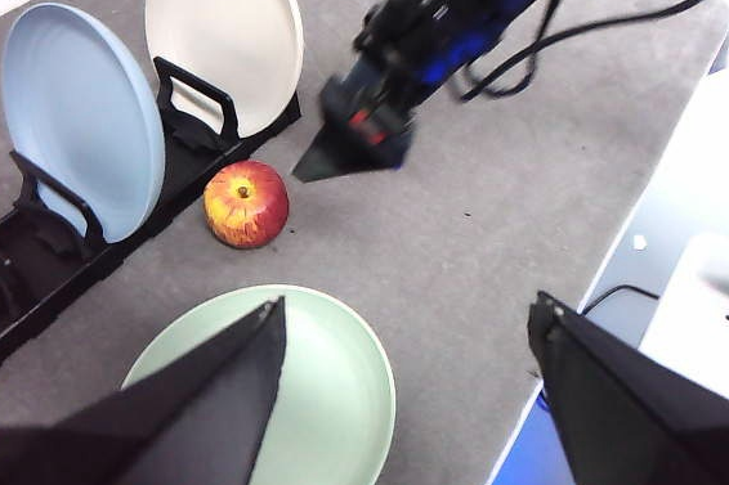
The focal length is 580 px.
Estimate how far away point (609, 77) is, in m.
0.70
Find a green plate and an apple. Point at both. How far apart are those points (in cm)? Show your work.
Green plate: at (327, 439), depth ≈ 42.9 cm
Apple: at (244, 197), depth ≈ 49.7 cm
Gap across the image ≈ 19.4 cm
Depth gap = 49.7 - 42.9 = 6.8 cm
Total distance = sqrt(gap across the image^2 + depth gap^2) = sqrt(19.4^2 + 6.8^2) = 20.6 cm
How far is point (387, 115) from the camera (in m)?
0.38
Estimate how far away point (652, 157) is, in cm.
62.1
